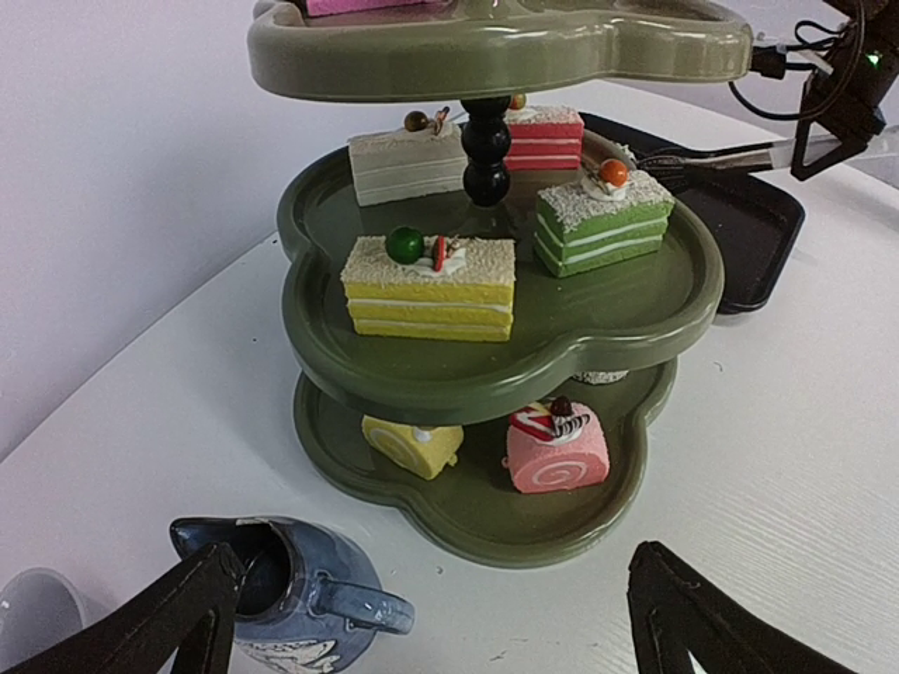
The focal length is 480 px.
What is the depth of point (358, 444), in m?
0.314
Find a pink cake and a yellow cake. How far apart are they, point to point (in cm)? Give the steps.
Pink cake: pixel (551, 457), depth ≈ 24.9 cm
Yellow cake: pixel (419, 450), depth ≈ 26.7 cm
Gap in the image plane ≈ 7.2 cm
Depth gap = 26.7 − 24.9 = 1.8 cm
Distance = √(gap in the image plane² + depth gap²) = √(7.2² + 1.8²) = 7.4 cm
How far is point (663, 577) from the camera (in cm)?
7.8
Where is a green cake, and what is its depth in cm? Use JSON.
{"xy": [597, 223], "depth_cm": 19.8}
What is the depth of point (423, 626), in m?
0.233
